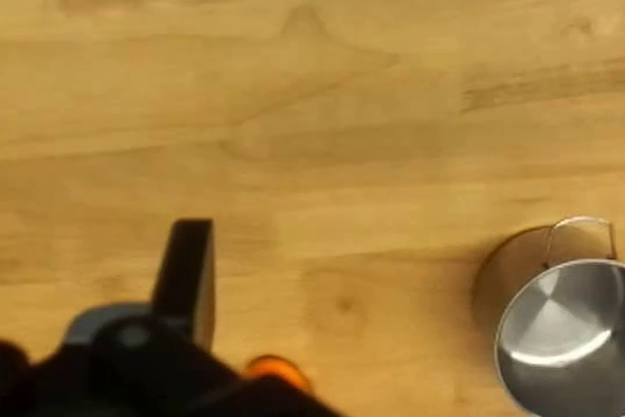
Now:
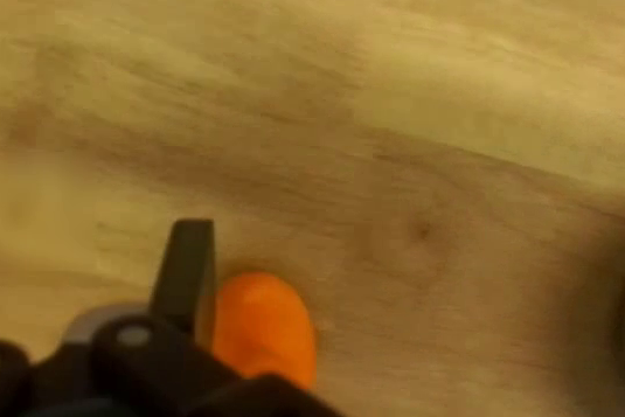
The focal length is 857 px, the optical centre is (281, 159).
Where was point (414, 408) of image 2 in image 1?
[379, 399]
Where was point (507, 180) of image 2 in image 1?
[382, 262]
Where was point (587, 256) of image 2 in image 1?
[444, 287]
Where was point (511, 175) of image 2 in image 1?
[383, 259]
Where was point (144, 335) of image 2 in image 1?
on the gripper
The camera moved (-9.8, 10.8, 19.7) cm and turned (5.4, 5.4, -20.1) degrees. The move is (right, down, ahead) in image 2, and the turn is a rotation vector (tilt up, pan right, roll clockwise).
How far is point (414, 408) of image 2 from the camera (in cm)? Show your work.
Match in image 1: (379, 399)
Lens distortion: small
With the camera's turn undone = (379, 399) rotated by (-5.4, -5.4, 20.1) degrees = (196, 492)
Shift in x = 196 - 414 = -218 px
Pixels from centre = 196 - 281 = -85 px
Depth = (focal length × move right - pixels from centre × move ahead) / shift = (857 × (-9.8) - (-85) × 19.7) / (-218) = (-8398.6 - (-1674.5)) / (-218) = -6724.1 / (-218) = 30.8 cm
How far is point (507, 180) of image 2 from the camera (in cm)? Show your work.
Match in image 1: (382, 262)
Lens distortion: small
With the camera's turn undone = (382, 262) rotated by (-5.4, -5.4, 20.1) degrees = (247, 358)
Shift in x = 247 - 507 = -260 px
Pixels from centre = 247 - 281 = -34 px
Depth = (focal length × move right - pixels from centre × move ahead) / shift = (857 × (-9.8) - (-34) × 19.7) / (-260) = (-8398.6 - (-669.8)) / (-260) = -7728.8 / (-260) = 29.7 cm
